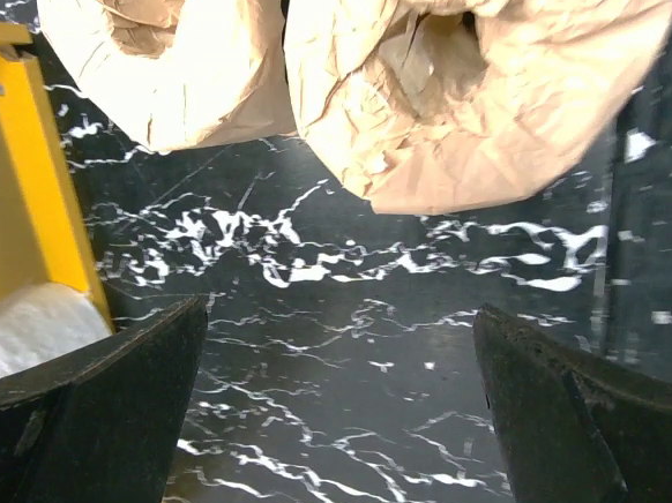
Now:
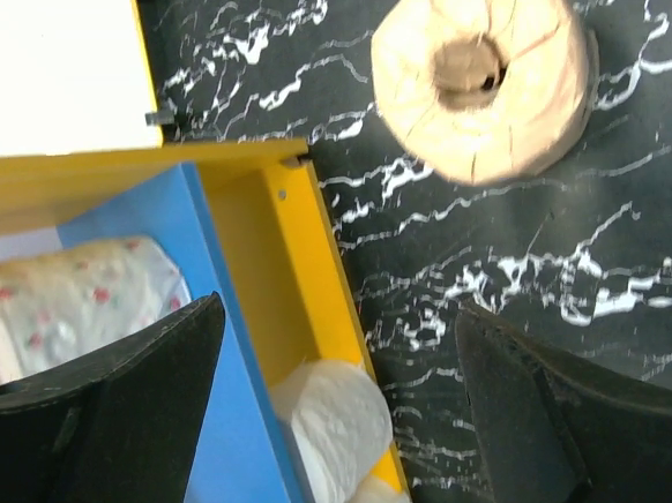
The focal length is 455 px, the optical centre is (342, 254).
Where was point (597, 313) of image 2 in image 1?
[293, 278]
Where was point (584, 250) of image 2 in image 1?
[286, 217]
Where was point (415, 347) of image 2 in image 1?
[141, 283]
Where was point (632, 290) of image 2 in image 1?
[321, 263]
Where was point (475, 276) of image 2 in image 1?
[194, 223]
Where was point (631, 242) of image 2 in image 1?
[323, 218]
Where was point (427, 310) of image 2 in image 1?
[152, 249]
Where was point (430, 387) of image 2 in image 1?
[154, 323]
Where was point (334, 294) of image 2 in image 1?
[60, 216]
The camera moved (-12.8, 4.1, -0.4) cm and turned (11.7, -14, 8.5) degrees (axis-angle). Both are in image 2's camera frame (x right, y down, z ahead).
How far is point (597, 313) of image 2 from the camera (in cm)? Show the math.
Same point in image 1: (293, 278)
Lens distortion: small
Without the rotation = (293, 278) rotated by (-11.7, 14, -8.5) degrees = (416, 373)
Disparity in x = 416 − 597 = -181 px
Pixels from centre = 416 − 342 = 74 px
Depth = (focal length × move right − pixels from centre × move ahead) ÷ disparity = (455 × (-12.8) − 74 × (-0.4)) ÷ (-181) = (-5824 − (-29.6)) ÷ (-181) = -5794.4 ÷ (-181) = 32.0 cm
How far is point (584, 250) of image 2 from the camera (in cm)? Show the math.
Same point in image 1: (286, 217)
Lens distortion: small
Without the rotation = (286, 217) rotated by (-11.7, 14, -8.5) degrees = (400, 311)
Disparity in x = 400 − 584 = -184 px
Pixels from centre = 400 − 342 = 58 px
Depth = (focal length × move right − pixels from centre × move ahead) ÷ disparity = (455 × (-12.8) − 58 × (-0.4)) ÷ (-184) = (-5824 − (-23.2)) ÷ (-184) = -5800.8 ÷ (-184) = 31.5 cm
